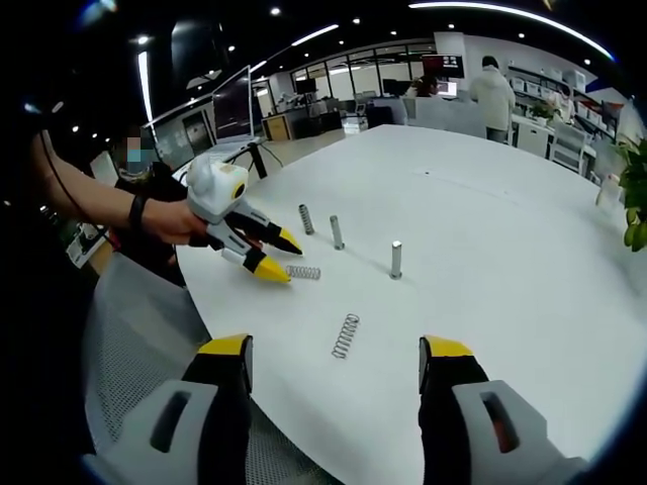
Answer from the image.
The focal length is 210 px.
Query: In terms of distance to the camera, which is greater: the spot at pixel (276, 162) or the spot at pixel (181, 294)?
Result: The spot at pixel (276, 162)
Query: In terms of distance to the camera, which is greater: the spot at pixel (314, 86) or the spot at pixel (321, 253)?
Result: The spot at pixel (314, 86)
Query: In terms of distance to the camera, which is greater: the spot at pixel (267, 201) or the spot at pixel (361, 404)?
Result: The spot at pixel (267, 201)
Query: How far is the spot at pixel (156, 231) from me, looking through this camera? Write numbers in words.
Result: Two hundred forty-three millimetres
